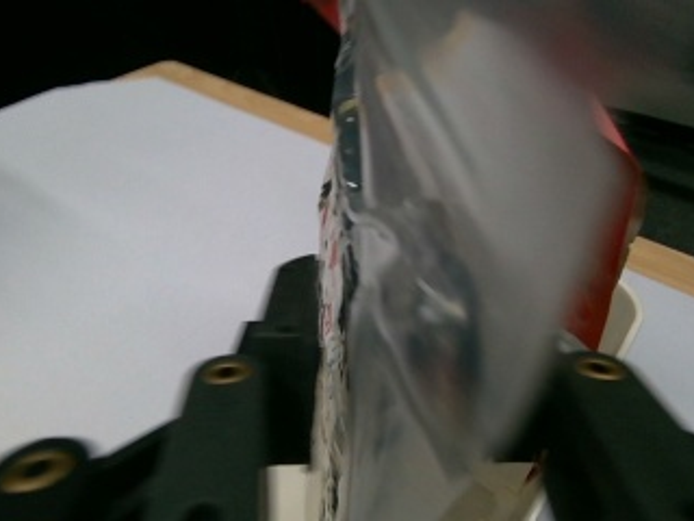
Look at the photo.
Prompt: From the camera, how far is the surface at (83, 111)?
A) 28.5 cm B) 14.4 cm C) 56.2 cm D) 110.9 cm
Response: C)

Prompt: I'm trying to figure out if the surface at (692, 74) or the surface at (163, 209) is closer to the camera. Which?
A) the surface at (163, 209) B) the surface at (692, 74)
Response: A)

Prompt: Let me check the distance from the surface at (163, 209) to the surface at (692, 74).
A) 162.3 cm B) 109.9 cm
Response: A)

